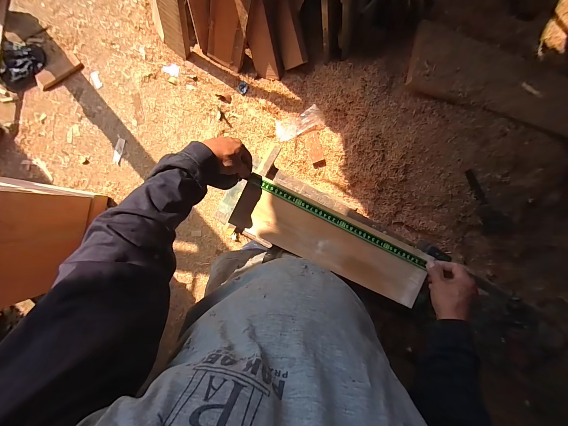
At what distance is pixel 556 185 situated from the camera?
1.124m

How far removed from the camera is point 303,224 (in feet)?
1.676

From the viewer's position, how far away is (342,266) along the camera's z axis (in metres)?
0.513

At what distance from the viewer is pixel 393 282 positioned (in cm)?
51.4

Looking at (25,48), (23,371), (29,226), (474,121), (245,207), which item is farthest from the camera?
(25,48)

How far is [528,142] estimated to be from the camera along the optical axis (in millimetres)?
1062

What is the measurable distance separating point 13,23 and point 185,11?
928mm

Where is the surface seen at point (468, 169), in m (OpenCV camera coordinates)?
(0.766, -0.182, 1.046)

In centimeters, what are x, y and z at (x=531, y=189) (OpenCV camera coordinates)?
(102.6, -9.6, 104.7)

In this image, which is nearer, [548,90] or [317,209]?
[317,209]

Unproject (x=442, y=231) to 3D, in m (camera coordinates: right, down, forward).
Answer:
(0.717, 0.086, 1.140)

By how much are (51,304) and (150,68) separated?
4.802 feet

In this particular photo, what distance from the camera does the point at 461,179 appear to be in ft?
3.462

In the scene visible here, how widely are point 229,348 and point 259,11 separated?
1.259 meters

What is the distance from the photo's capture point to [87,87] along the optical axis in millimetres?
1329

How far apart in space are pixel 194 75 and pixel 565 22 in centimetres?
184.8

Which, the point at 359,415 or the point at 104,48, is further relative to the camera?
the point at 104,48

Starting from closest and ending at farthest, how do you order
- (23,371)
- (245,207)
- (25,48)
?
(23,371) < (245,207) < (25,48)

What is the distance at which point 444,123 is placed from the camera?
1.029 meters

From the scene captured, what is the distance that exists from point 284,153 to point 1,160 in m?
1.466

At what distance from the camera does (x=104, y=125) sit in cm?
132.2

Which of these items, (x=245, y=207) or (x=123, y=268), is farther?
(x=245, y=207)

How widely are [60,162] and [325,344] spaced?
166.4cm
